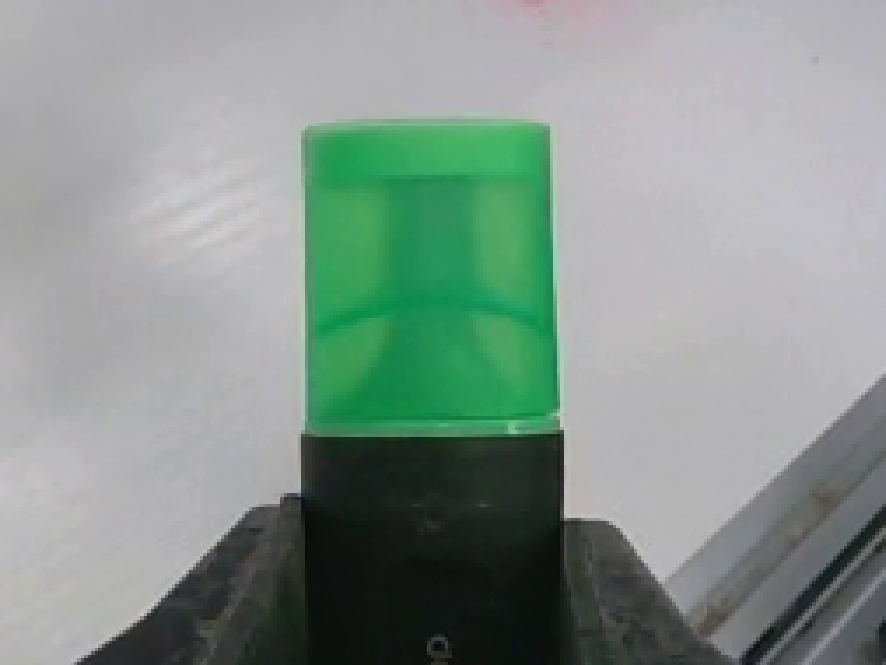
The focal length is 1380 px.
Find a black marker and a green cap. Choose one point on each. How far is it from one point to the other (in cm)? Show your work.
Black marker: at (432, 358), depth ≈ 13.3 cm
Green cap: at (425, 215), depth ≈ 13.2 cm
Offset in the image plane ≈ 1.4 cm
Depth offset = 13.3 - 13.2 = 0.1 cm
Distance = sqrt(offset in the image plane^2 + depth offset^2) = sqrt(1.4^2 + 0.1^2) = 1.4 cm
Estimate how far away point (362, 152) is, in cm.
13.1
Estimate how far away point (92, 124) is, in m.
0.306
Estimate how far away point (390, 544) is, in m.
0.136
